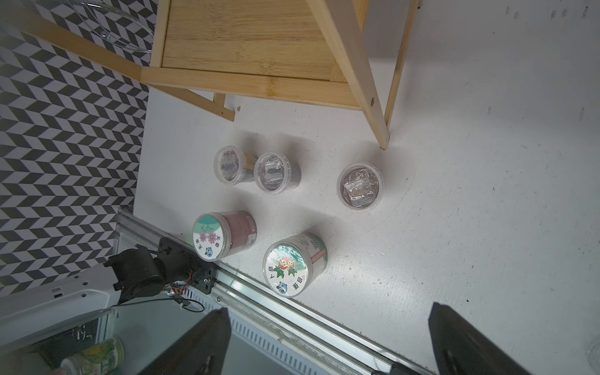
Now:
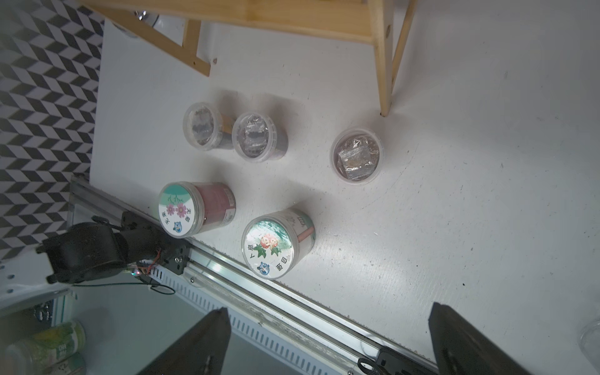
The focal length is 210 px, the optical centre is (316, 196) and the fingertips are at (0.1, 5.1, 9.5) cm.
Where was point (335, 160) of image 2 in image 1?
[341, 190]
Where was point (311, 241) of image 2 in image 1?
[323, 262]
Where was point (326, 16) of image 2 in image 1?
[325, 92]
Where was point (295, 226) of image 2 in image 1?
[308, 249]
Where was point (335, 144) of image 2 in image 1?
[341, 177]
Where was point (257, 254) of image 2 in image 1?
[276, 274]
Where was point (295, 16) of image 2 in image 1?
[302, 93]
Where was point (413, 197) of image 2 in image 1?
[414, 219]
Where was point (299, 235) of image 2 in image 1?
[312, 257]
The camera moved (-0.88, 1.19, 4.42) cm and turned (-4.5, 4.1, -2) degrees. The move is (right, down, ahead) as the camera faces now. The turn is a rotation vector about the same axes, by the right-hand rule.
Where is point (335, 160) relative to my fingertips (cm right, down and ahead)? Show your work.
Same point in image 1: (341, 190)
Lens distortion: small, but non-square pixels can throw off triangulation
Depth: about 27.2 cm
Right of the camera: about 2.5 cm
Down from the camera: about -4.4 cm
Offset = (right, down, depth) - fingertips = (2.5, -4.4, 27.2) - (0.1, 5.1, 9.5) = (2.4, -9.5, 17.7) cm
Between the fingers? no
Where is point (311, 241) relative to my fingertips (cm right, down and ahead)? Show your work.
Same point in image 1: (323, 262)
Lens distortion: small
Without the rotation = (323, 262) rotated by (4.5, -4.1, 2) degrees = (306, 244)
Shift in x = 306 - 311 = -5 px, too small to triangulate
Depth: about 33.1 cm
Right of the camera: about -0.9 cm
Down from the camera: about 6.7 cm
Offset = (right, down, depth) - fingertips = (-0.9, 6.7, 33.1) - (0.1, 5.1, 9.5) = (-1.0, 1.6, 23.6) cm
Between the fingers? no
